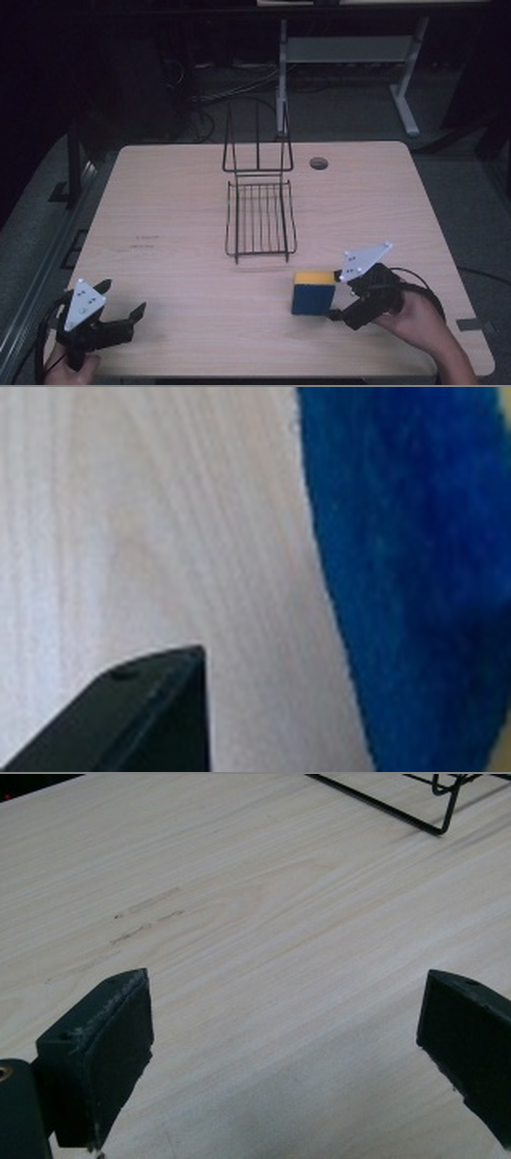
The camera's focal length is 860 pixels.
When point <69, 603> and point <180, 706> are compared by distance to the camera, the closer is point <180, 706>.
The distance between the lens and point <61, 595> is 7.3 inches.
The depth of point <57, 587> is 7.3 inches.
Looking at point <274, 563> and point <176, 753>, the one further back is point <274, 563>.
